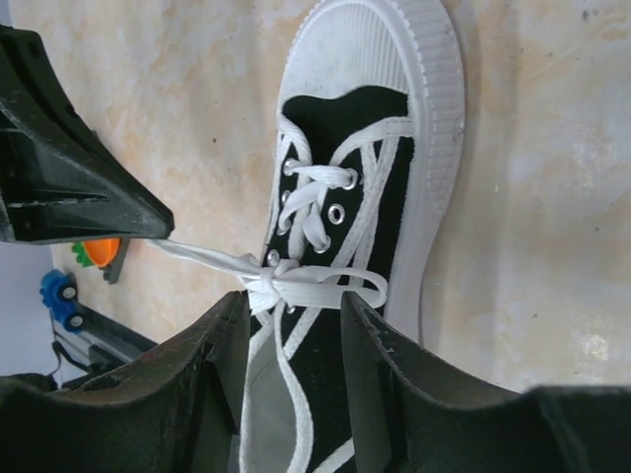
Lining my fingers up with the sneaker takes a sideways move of 31mm right.
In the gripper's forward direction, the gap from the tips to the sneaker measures 71mm.
